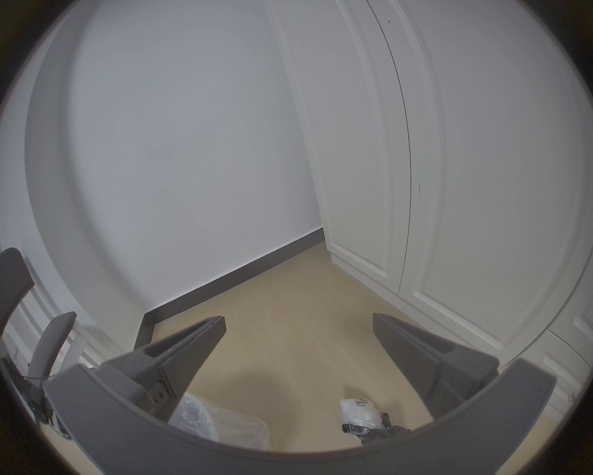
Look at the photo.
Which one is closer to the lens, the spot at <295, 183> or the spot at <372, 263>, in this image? the spot at <372, 263>
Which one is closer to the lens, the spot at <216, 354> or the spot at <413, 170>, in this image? the spot at <413, 170>
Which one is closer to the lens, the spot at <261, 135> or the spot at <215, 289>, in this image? the spot at <261, 135>
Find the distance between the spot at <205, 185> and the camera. around 617 mm
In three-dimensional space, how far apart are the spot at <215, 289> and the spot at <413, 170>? around 949 mm
